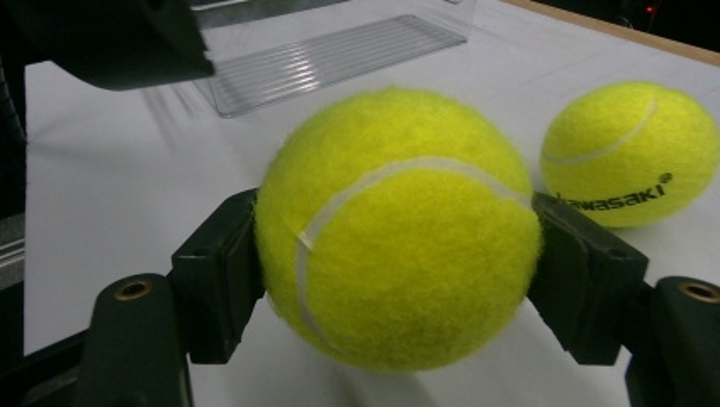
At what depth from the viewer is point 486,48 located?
1.135ft

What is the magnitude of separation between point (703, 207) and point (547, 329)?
0.411 feet

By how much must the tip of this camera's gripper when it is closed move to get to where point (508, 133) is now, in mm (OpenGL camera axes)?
(90, 53, -131)

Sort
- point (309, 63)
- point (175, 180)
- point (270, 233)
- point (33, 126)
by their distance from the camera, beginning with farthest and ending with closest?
point (309, 63)
point (33, 126)
point (175, 180)
point (270, 233)

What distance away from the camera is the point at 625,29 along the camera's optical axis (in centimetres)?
38.2

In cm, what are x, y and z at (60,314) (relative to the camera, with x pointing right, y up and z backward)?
(-12.1, -4.5, -14.8)

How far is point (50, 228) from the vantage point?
182 mm

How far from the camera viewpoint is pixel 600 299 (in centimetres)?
6.7

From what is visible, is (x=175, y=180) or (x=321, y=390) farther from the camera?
(x=175, y=180)

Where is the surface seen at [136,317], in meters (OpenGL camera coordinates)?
(-0.034, -0.018, -0.056)

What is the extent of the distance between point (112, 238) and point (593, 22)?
48.3 centimetres

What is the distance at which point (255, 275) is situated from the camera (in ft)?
0.26

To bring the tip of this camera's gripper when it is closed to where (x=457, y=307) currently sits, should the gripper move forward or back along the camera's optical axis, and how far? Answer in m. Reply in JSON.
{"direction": "back", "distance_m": 0.054}

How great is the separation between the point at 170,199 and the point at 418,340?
179 millimetres

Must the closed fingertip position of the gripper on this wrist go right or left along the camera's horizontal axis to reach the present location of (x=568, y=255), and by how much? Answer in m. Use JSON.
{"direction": "right", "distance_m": 0.033}

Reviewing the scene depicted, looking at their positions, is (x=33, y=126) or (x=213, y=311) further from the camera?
(x=33, y=126)

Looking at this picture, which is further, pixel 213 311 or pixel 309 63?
pixel 309 63

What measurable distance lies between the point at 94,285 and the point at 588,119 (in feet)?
0.73

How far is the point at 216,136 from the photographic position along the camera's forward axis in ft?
0.79

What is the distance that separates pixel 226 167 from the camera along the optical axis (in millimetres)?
219

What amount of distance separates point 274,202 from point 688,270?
0.629ft

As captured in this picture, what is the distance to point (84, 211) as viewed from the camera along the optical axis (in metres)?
0.19

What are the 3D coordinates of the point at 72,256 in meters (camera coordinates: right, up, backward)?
(-0.133, -0.025, -0.169)

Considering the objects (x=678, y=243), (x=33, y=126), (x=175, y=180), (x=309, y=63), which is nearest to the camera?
(x=678, y=243)

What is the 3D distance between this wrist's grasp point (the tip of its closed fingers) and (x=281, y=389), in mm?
71

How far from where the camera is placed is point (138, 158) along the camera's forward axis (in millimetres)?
224

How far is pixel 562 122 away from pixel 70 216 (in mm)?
245
